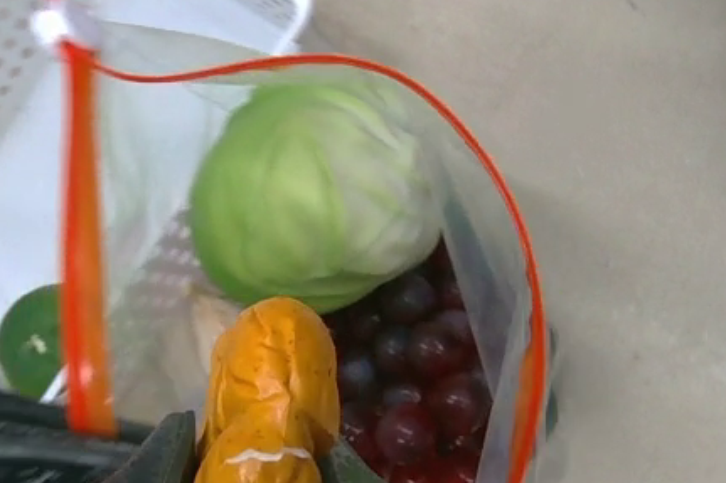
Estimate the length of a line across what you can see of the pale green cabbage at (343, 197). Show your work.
Physical span: about 8.6 cm
Opposite edges: (191, 197), (433, 197)
Span in the image = 433 - 191 = 242 px
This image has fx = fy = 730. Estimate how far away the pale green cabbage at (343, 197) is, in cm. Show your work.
Depth = focal length * physical span / span in the image = 730 * 8.6 / 242 = 25.9 cm
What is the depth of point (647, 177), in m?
0.344
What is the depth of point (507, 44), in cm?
37.9
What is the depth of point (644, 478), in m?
0.329
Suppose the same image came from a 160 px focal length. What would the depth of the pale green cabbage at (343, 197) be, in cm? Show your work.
Depth = focal length * physical span / span in the image = 160 * 8.6 / 242 = 5.7 cm
